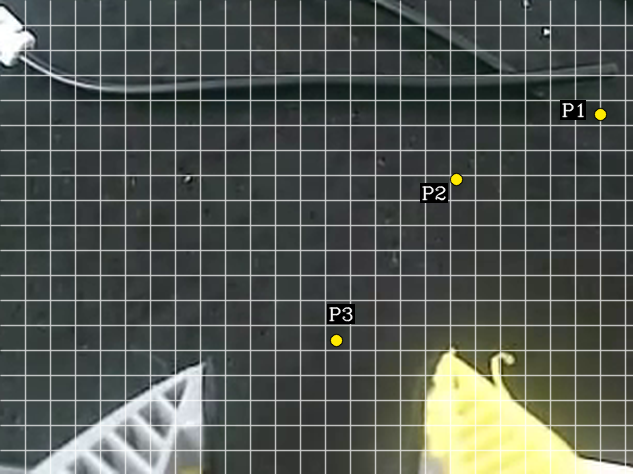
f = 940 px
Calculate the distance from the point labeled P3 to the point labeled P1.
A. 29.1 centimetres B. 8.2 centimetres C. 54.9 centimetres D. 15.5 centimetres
B
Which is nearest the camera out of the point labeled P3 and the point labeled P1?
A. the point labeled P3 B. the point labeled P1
A
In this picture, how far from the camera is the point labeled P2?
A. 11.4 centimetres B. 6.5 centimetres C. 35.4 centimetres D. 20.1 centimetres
D
